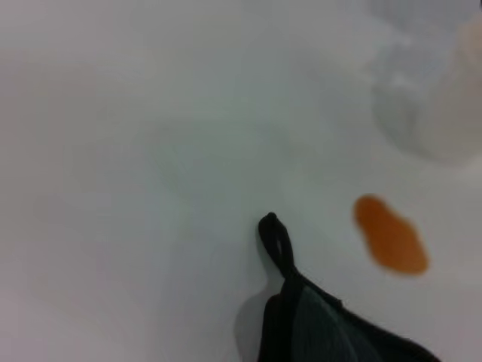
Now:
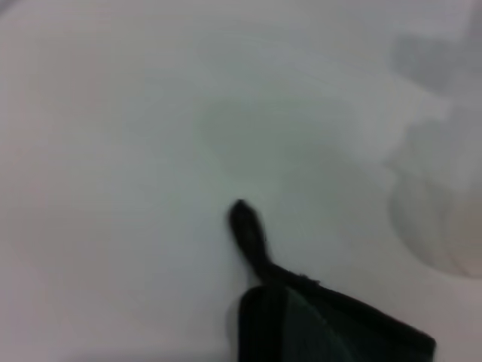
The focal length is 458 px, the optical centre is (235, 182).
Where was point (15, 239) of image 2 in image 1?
[82, 116]
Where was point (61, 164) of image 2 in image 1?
[113, 67]
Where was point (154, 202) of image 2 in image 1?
[192, 100]
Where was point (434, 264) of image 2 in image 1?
[406, 155]
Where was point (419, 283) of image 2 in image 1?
[396, 166]
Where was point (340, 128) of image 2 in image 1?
[334, 61]
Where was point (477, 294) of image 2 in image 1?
[438, 176]
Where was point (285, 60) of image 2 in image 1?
[289, 10]
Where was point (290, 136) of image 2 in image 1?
[296, 64]
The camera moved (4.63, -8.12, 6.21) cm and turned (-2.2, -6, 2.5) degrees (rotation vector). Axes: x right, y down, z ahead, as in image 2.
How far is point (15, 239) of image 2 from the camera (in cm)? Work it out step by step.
In image 1: (82, 116)
Lens distortion: small
With the camera's turn undone = (82, 116) rotated by (2.2, 6, -2.5) degrees = (130, 106)
Shift in y = 106 − 239 = -133 px
Pixels from centre = 106 − 182 = -76 px
Depth = (focal length × move down − pixels from centre × move ahead) / shift = (458 × (-8.12) − (-76) × 6.21) / (-133) = (-3718.96 − (-471.96)) / (-133) = -3247 / (-133) = 24.4 cm
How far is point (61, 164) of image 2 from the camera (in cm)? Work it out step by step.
In image 1: (113, 67)
Lens distortion: small
With the camera's turn undone = (113, 67) rotated by (2.2, 6, -2.5) degrees = (157, 55)
Shift in y = 55 − 164 = -109 px
Pixels from centre = 55 − 182 = -127 px
Depth = (focal length × move down − pixels from centre × move ahead) / shift = (458 × (-8.12) − (-127) × 6.21) / (-109) = (-3718.96 − (-788.67)) / (-109) = -2930.29 / (-109) = 26.9 cm
